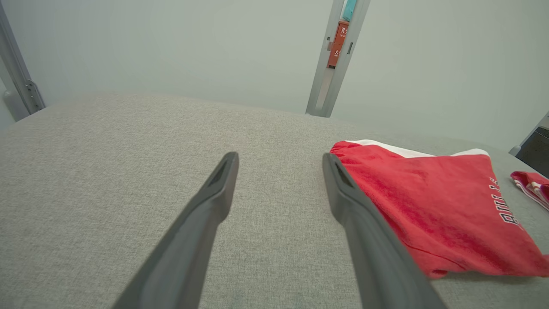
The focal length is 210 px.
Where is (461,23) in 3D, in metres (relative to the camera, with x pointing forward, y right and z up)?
(0.610, 0.578, 0.381)

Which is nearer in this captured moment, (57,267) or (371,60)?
(57,267)

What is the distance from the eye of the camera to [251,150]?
302mm

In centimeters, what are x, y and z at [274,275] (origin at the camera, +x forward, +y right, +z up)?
(17.6, 0.0, -10.9)

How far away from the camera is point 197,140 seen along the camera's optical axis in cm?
30.3

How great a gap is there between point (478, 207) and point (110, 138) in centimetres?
44.7

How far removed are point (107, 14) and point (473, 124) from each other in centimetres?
134.3

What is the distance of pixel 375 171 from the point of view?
0.22 metres

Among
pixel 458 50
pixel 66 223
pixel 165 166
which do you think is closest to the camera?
pixel 66 223

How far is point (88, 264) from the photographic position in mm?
161

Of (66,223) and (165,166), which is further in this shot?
(165,166)

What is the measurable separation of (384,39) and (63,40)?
0.99m

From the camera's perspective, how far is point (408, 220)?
0.20 m

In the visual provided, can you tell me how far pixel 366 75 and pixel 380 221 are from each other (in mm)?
736

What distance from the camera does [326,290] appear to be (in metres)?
0.17

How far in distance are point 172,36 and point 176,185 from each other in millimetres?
576

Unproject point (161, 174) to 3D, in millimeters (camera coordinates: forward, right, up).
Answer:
(242, -131, -32)

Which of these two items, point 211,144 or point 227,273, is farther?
point 211,144

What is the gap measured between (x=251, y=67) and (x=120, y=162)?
52.5cm

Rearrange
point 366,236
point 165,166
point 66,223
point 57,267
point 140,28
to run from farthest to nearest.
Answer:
point 140,28, point 165,166, point 66,223, point 57,267, point 366,236

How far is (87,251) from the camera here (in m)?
0.17

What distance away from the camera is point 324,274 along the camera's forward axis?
0.18 meters

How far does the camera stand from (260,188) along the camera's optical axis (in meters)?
0.25
